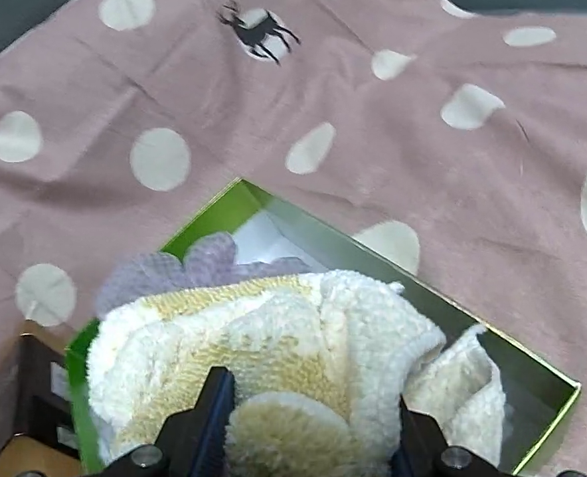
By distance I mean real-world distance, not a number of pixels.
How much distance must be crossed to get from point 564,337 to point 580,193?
10.2 cm

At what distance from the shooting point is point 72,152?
1.284 ft

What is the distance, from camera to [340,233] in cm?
21.4

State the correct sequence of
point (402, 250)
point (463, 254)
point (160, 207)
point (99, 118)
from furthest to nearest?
point (160, 207), point (99, 118), point (402, 250), point (463, 254)

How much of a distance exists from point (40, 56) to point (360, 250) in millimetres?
428

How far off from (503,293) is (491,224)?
5.4cm

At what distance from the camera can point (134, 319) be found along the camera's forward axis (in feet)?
0.47

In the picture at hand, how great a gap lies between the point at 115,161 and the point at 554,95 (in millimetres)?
443

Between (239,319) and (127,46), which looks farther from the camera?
(127,46)

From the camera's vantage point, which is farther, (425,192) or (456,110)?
(456,110)

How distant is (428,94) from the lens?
400mm

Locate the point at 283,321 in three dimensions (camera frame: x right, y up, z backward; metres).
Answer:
(-0.003, -0.023, -0.115)

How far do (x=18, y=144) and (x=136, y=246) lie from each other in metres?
0.18

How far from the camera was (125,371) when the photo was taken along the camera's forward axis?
120mm

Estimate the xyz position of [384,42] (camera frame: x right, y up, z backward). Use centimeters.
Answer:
(12.3, 27.4, -51.1)

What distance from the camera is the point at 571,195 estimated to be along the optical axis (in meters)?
0.22

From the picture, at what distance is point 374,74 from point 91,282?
424mm

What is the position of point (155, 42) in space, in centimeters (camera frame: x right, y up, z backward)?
(-15.6, 22.6, -41.2)

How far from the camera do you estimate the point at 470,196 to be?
272 mm

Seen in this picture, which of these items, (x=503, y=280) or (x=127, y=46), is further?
(x=127, y=46)

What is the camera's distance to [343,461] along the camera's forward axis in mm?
84

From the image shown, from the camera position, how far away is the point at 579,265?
0.20 meters

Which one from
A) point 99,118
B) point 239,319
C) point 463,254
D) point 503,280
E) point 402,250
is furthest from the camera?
point 99,118
